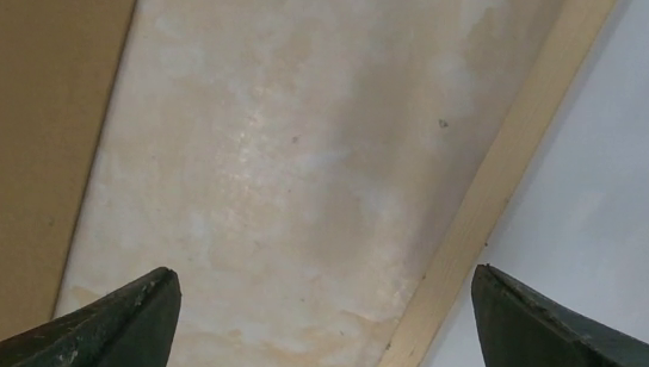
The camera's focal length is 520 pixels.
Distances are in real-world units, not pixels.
The spot at pixel column 218, row 154 and the spot at pixel column 185, row 117 sit about 0.024 meters from each other.
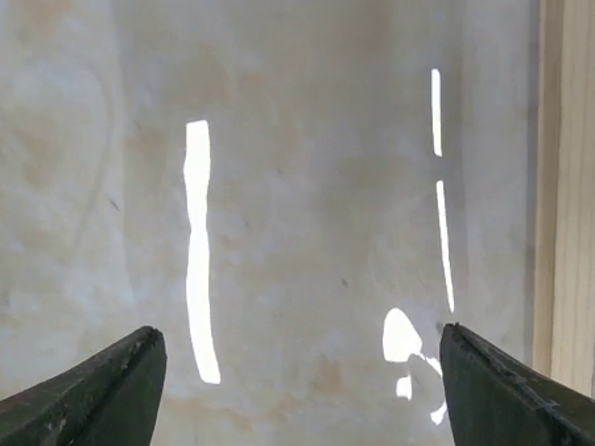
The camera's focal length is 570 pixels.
The spot at pixel column 243, row 232 and the spot at pixel column 342, row 91 sit about 0.074 meters from each other.
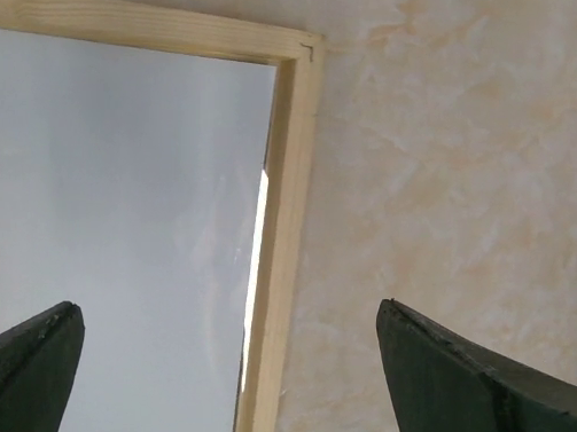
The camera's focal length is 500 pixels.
The spot at pixel column 469, row 354 and the spot at pixel column 6, row 364 sit about 0.093 meters from each other.
